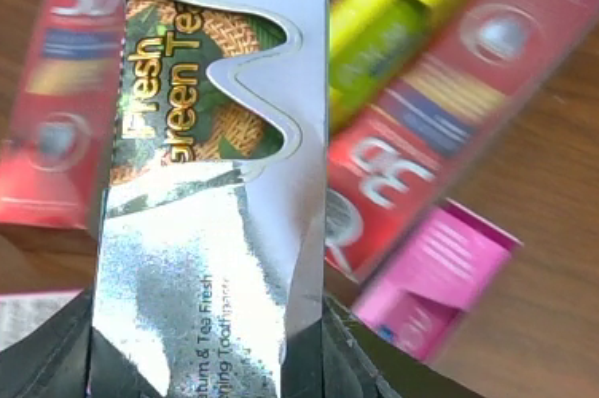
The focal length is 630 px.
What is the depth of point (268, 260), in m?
0.125
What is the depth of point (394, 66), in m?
0.304
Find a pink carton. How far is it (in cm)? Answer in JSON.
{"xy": [456, 252], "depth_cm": 27.6}
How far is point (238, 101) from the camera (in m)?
0.134
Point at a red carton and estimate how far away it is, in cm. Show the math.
Pixel: (445, 109)
Endpoints: (405, 72), (487, 145)
Size in pixels = √((487 − 405)² + (145 − 72)²) = 110 px
Actual size ≈ 5.3 cm
Depth = focal length × actual size / size in pixels = 630 × 5.3 / 110 = 30.4 cm
